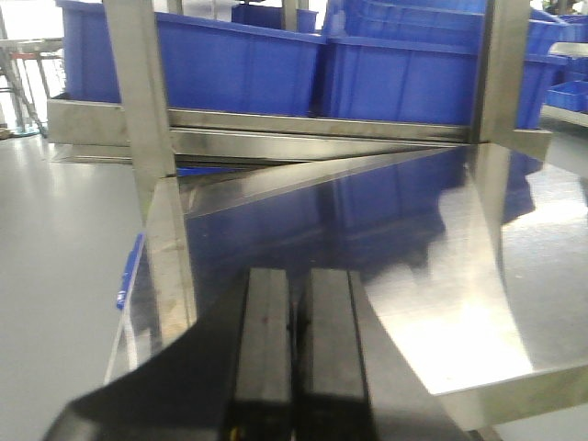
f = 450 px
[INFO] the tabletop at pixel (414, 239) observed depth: 48.9 cm.
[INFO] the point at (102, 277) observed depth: 175.7 cm.
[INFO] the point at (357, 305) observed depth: 9.8 cm.
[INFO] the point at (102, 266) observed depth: 183.7 cm.
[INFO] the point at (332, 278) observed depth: 10.7 cm.
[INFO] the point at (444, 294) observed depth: 39.0 cm.
